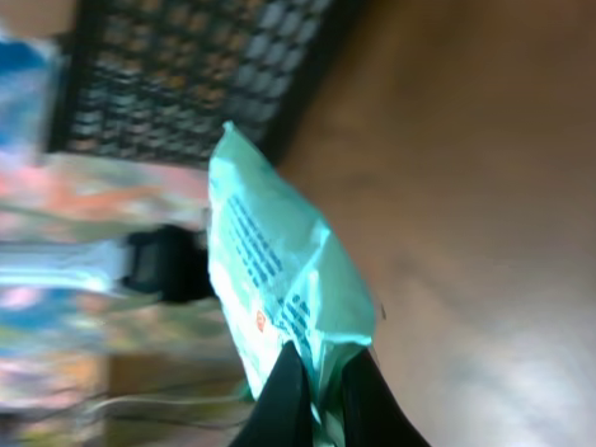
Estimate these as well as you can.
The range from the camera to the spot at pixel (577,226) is 9.1 inches.
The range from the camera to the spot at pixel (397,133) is 14.9 inches.
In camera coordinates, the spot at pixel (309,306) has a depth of 3.6 inches.
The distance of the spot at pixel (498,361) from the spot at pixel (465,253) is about 3.0 inches.
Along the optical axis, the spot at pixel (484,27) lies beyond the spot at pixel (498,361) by 1.9 inches.
